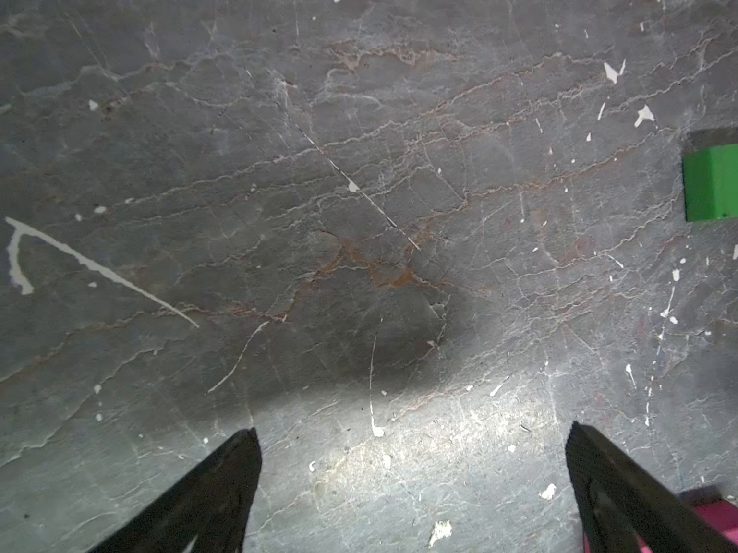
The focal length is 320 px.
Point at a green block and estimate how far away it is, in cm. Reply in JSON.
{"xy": [724, 171], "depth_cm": 14.2}
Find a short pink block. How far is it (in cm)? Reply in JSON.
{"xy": [720, 513], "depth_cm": 15.5}
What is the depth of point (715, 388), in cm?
16.2
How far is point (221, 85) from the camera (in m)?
0.122
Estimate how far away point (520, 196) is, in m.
0.142
